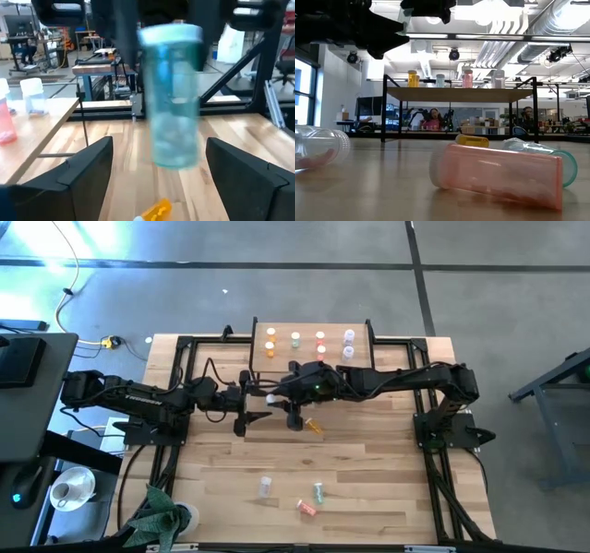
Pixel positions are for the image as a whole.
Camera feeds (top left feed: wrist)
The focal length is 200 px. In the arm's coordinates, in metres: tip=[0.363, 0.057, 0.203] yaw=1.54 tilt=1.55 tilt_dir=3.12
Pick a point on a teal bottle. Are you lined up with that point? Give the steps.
Teal bottle: at (173, 97)
Where the gripper would land, going straight down: (164, 146)
Gap right in the picture ~ 0.004 m
Gap up in the picture ~ -0.006 m (as if seen from straight overhead; perspective puts the point's pixel above the landing spot)
Picture right, in the arm's axes = (cos(yaw), sin(yaw)) = (cos(1.54), sin(1.54)) = (0.031, 1.000)
Picture up, in the arm's axes = (-sin(yaw), cos(yaw)) = (-1.000, 0.031)
Move = gap right * picture right + gap up * picture up = 0.004 * (0.031, 1.000) + (-0.006) * (-1.000, 0.031) = (0.006, 0.004) m
New position = tip + move = (0.363, 0.057) + (0.006, 0.004) = (0.369, 0.061) m
Length of the move = sqrt(0.006**2 + 0.004**2) = 0.007 m
Lined up (within 0.02 m)? 0.007 < 0.02, so yes
